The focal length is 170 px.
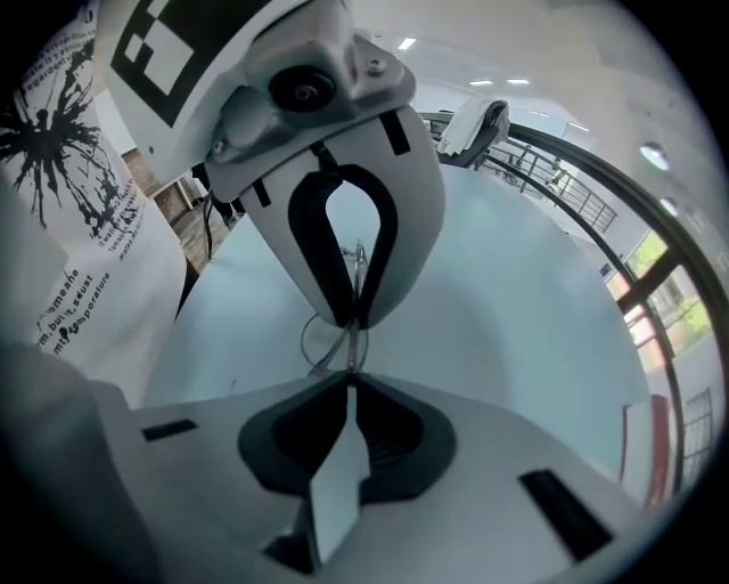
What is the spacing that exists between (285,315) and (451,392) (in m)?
0.16

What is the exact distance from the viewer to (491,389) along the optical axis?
0.11m

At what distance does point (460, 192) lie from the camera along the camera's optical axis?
1.175 ft

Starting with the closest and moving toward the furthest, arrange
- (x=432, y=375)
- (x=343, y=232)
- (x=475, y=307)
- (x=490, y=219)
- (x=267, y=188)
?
(x=267, y=188) < (x=432, y=375) < (x=475, y=307) < (x=343, y=232) < (x=490, y=219)

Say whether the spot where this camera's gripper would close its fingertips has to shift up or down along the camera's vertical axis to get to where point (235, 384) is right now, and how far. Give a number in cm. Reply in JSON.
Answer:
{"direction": "down", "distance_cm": 2.8}

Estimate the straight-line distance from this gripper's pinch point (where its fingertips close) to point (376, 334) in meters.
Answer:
0.05

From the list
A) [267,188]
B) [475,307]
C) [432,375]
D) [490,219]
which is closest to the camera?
[267,188]

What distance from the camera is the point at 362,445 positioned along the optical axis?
0.10 metres

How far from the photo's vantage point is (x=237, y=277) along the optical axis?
0.19 m

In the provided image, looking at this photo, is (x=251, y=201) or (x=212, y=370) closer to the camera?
(x=251, y=201)

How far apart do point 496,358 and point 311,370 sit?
0.16 metres

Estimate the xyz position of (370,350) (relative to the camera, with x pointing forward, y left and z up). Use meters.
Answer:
(0.139, -0.012, -0.051)

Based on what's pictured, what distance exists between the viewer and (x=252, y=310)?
0.16m

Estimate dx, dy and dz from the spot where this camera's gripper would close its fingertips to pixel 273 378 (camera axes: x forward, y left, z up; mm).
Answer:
(18, 61, -19)

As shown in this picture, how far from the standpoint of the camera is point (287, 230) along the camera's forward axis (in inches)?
4.00

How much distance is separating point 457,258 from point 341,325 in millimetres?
180

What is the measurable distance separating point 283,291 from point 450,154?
1.15 metres

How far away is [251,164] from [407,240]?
104 mm

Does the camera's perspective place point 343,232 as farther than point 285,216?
Yes

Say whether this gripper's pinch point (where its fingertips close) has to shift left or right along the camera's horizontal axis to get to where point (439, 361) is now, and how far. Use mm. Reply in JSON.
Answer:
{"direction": "right", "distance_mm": 77}

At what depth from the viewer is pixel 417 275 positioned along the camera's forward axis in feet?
0.34

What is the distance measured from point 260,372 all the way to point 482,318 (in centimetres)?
21.6

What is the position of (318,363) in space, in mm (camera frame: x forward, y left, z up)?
(132, 31, -59)

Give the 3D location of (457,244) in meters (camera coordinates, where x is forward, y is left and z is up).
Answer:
(0.225, -0.147, 0.067)

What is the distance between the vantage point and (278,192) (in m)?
0.09

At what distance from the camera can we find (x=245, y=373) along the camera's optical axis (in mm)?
125

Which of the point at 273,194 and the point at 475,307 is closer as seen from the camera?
the point at 273,194
